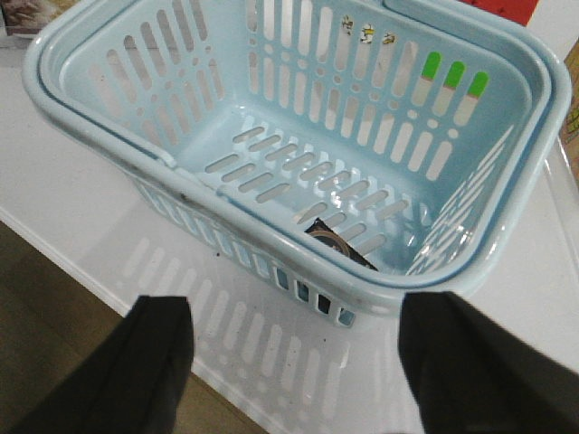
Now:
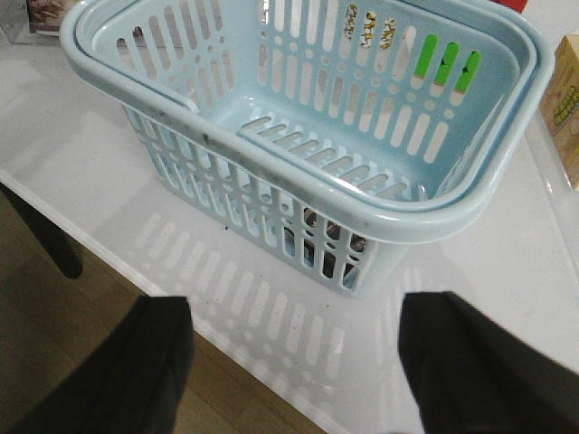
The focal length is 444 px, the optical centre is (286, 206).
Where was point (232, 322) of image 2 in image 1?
[225, 358]
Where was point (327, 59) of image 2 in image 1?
[322, 70]
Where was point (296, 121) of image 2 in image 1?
[290, 131]
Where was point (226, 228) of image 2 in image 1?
[218, 254]
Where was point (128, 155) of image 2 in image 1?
[113, 173]
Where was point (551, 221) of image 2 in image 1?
[560, 239]
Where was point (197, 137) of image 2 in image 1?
[174, 195]
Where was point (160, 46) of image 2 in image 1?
[139, 66]
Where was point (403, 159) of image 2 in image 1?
[405, 175]
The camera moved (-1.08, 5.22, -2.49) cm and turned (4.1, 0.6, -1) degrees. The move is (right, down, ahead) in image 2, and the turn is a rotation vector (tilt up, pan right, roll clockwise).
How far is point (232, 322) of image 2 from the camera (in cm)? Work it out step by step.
In image 1: (225, 358)
Lens distortion: small
With the camera's turn undone = (225, 358) rotated by (-4.1, -0.6, 1) degrees = (215, 394)
Shift in y = 394 − 322 = 72 px
Pixels from centre = 394 − 206 = 188 px
Depth = (focal length × move down − pixels from centre × move ahead) ÷ shift = (444 × 5.22 − 188 × (-2.49)) ÷ 72 = (2317.68 − (-468.12)) ÷ 72 = 2785.8 ÷ 72 = 38.7 cm
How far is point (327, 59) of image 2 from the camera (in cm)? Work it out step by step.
In image 1: (322, 70)
Lens distortion: small
With the camera's turn undone = (322, 70) rotated by (-4.1, -0.6, 1) degrees = (319, 105)
Shift in y = 105 − 59 = 46 px
Pixels from centre = 105 − 206 = -101 px
Depth = (focal length × move down − pixels from centre × move ahead) ÷ shift = (444 × 5.22 − (-101) × (-2.49)) ÷ 46 = (2317.68 − 251.49) ÷ 46 = 2066.19 ÷ 46 = 44.9 cm
